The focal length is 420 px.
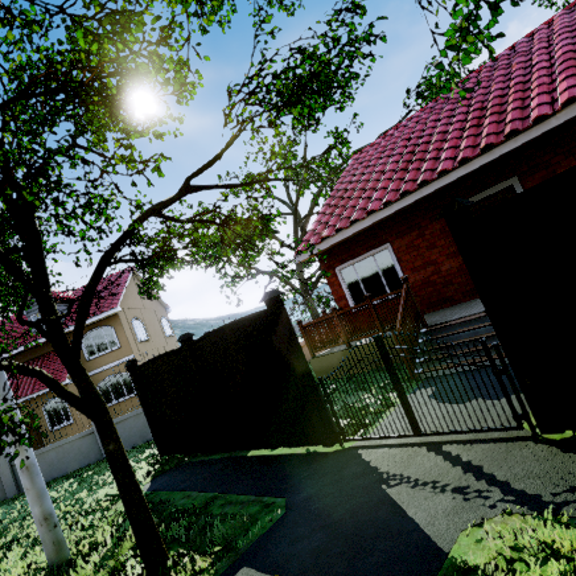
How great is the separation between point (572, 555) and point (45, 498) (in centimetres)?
681

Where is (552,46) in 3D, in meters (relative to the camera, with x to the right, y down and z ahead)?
(6.31, -5.76, 10.24)

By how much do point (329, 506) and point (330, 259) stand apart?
866 cm

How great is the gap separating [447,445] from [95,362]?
24224 millimetres

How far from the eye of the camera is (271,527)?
16.4 feet

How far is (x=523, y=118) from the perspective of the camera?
856 cm

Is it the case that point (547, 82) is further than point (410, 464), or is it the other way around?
point (547, 82)

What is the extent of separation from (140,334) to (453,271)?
22345mm

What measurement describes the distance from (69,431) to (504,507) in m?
24.4

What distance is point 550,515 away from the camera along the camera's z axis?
3.29 metres

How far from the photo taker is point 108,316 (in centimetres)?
2535

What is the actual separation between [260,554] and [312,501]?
3.04 feet

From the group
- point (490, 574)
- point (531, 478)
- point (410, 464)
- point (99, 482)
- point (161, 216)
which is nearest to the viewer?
point (490, 574)

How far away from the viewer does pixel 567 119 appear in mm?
7812

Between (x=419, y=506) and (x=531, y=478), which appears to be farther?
(x=419, y=506)

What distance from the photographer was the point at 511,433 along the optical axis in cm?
491

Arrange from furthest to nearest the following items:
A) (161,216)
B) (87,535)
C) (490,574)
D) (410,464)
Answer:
(87,535) > (410,464) > (161,216) > (490,574)

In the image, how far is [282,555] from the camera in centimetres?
435

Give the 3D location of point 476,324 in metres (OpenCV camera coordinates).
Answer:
(3.57, 0.69, 8.16)

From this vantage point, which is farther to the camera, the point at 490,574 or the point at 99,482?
the point at 99,482

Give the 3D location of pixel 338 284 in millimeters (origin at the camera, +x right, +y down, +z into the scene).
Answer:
(1524, -103, 12878)

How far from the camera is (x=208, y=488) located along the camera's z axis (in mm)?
7234

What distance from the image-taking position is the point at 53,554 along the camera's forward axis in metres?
6.30
